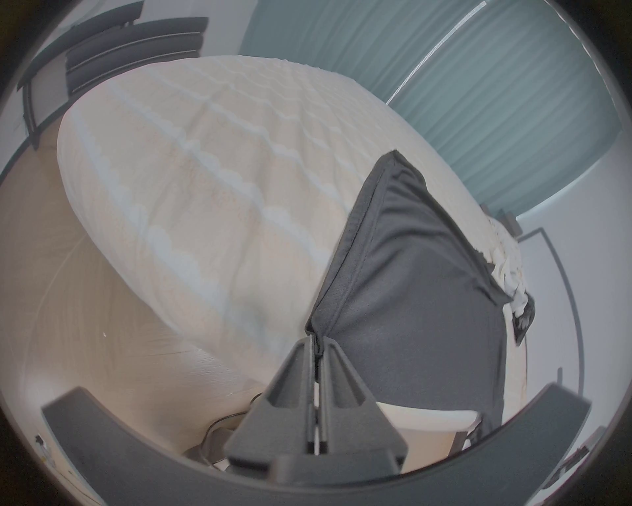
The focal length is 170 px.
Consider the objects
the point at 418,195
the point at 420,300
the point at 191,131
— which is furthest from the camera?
the point at 418,195

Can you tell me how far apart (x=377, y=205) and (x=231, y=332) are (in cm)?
20.2

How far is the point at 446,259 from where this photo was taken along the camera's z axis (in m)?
0.24

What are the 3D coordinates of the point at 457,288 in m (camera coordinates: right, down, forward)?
(0.238, 0.059, 0.231)

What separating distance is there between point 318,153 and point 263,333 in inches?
8.58

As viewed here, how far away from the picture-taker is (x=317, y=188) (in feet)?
0.58

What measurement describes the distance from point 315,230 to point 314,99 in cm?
35.9

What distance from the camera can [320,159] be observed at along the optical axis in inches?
8.00

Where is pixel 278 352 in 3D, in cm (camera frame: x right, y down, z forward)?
(-2.5, 6.8, 10.5)

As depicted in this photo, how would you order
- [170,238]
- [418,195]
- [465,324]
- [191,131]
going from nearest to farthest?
[170,238], [191,131], [465,324], [418,195]

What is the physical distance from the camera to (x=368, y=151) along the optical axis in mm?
287

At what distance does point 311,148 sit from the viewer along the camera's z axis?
20.6cm

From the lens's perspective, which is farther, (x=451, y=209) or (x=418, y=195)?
(x=451, y=209)

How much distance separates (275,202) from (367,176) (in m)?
0.16

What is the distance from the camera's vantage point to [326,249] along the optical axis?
0.491ft

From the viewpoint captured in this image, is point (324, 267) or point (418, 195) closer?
point (324, 267)

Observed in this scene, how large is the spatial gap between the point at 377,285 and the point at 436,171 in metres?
0.69

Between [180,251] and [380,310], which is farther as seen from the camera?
[380,310]

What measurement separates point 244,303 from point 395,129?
29.33 inches

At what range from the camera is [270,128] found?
185mm

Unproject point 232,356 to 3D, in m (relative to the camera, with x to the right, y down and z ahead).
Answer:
(-0.057, 0.072, 0.101)

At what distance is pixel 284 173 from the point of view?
162mm

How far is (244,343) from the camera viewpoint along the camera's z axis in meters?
0.10
